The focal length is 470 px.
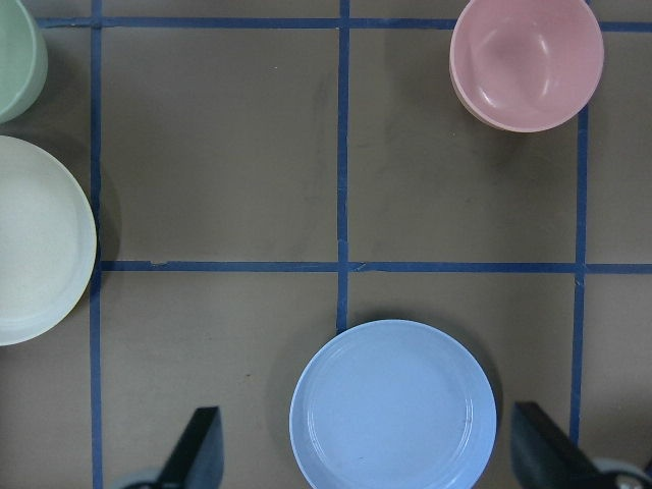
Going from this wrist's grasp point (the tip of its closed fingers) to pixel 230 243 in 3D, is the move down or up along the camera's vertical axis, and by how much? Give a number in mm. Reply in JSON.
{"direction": "up", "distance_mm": 58}

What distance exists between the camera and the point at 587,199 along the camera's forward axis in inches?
18.60

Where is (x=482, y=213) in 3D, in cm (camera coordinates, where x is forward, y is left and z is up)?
(47.2, -15.4, 3.1)

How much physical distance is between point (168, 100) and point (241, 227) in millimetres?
144

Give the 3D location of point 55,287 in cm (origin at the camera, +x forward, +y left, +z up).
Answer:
(46.4, 26.7, -4.2)

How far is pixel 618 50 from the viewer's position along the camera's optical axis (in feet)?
1.53

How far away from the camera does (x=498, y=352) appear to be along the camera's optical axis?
0.48 meters

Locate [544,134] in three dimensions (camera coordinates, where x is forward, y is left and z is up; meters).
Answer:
(0.470, -0.215, 0.109)

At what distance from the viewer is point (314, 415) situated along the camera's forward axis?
473 millimetres

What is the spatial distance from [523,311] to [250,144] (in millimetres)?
320

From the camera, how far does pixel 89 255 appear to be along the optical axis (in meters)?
0.45

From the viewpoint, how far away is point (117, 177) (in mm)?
468

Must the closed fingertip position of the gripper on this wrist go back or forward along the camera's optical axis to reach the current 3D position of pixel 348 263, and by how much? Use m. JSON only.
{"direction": "forward", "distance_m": 0.314}

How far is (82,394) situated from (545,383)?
469 millimetres

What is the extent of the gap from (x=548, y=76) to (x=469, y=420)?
34.4 centimetres

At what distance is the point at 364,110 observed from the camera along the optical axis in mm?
468

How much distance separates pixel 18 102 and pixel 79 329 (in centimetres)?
22.1

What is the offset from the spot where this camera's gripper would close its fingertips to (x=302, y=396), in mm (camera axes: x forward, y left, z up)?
(306, 37, -92)

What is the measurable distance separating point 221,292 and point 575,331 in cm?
35.8

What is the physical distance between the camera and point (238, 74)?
46.6cm

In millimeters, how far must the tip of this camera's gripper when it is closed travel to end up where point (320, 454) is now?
348

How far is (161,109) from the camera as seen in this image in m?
0.47
